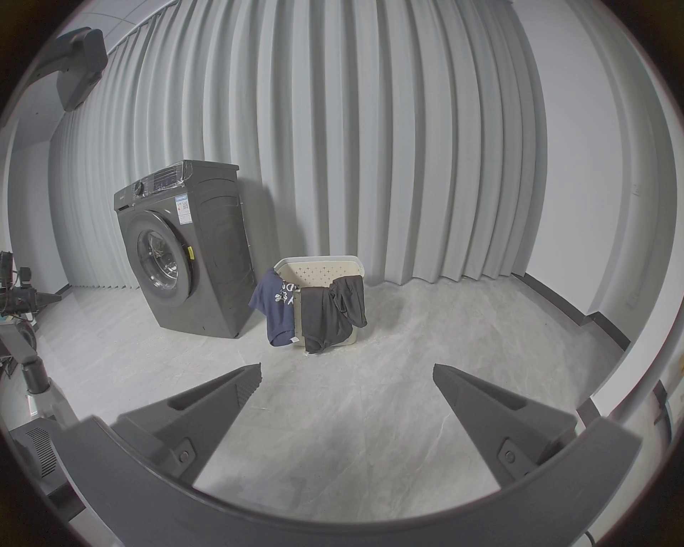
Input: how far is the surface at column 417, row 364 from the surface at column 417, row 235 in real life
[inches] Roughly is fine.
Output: 34 in
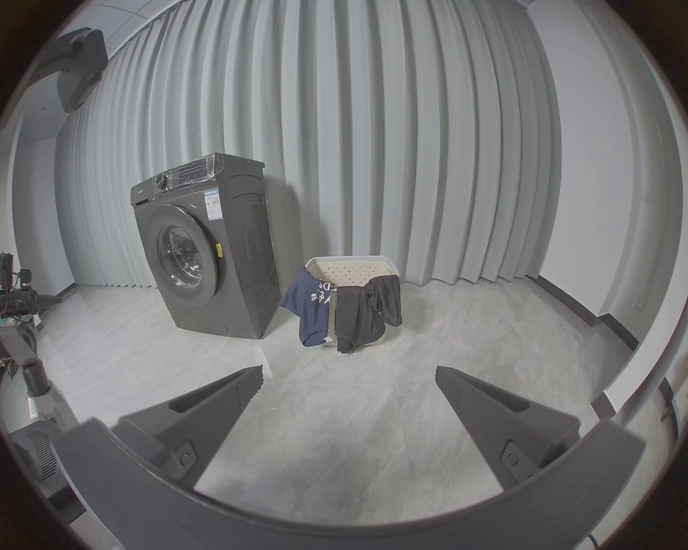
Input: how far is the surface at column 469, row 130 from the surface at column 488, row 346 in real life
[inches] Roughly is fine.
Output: 49 in
